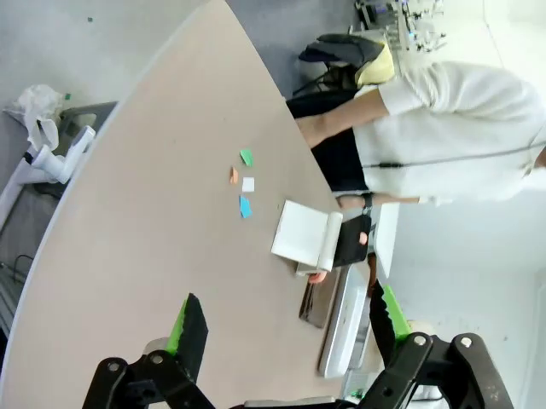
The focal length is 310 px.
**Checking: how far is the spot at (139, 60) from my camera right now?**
43.4 in.

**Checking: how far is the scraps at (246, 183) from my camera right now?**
17.7 in.

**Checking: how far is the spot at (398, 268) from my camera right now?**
172.9 in.

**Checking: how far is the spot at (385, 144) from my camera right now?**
29.6 in.

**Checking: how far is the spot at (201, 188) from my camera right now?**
14.5 in.

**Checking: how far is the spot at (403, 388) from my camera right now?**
2.9 in.

